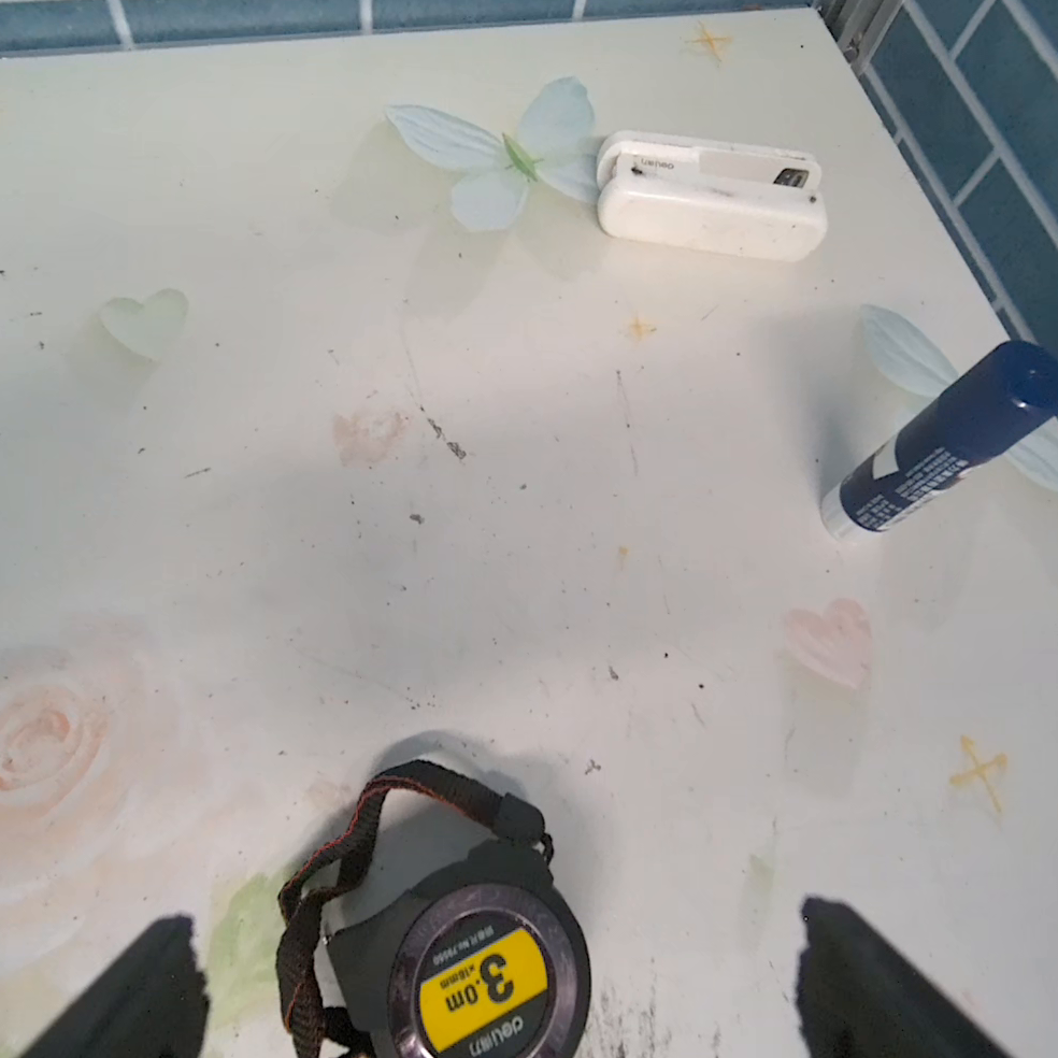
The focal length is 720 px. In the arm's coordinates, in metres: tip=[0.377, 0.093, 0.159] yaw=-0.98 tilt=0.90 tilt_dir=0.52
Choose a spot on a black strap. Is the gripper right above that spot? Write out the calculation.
Black strap: at (317, 1024)
Where the gripper would land: (448, 913)
Error right in the image ≈ -0.035 m
Error up in the image ≈ -0.027 m
Image right, in the arm's axes = (cos(yaw), sin(yaw)) = (cos(-0.98), sin(-0.98)) = (0.557, -0.830)
Image up, in the arm's axes = (-sin(yaw), cos(yaw)) = (0.830, 0.557)
Move = error right × image right + error up × image up = -0.035 × (0.557, -0.830) + (-0.027) × (0.830, 0.557) = (-0.042, 0.014) m
Goal = tip + move = (0.377, 0.093) + (-0.042, 0.014) = (0.335, 0.107) m
Distance to move = √((-0.042)² + 0.014²) = 0.044 m
Lined up (within 0.02 m)? 0.044 ≥ 0.02, so no
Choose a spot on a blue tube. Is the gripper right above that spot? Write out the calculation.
Blue tube: at (1005, 397)
Where the gripper would land: (448, 913)
Error right in the image ≈ 0.162 m
Error up in the image ≈ 0.134 m
Image right, in the arm's axes = (cos(yaw), sin(yaw)) = (cos(-0.98), sin(-0.98)) = (0.557, -0.830)
Image up, in the arm's axes = (-sin(yaw), cos(yaw)) = (0.830, 0.557)
Move = error right × image right + error up × image up = 0.162 × (0.557, -0.830) + 0.134 × (0.830, 0.557) = (0.201, -0.060) m
Goal = tip + move = (0.377, 0.093) + (0.201, -0.060) = (0.578, 0.033) m
Distance to move = √(0.201² + (-0.060)²) = 0.210 m
Lined up (within 0.02 m)? 0.210 ≥ 0.02, so no
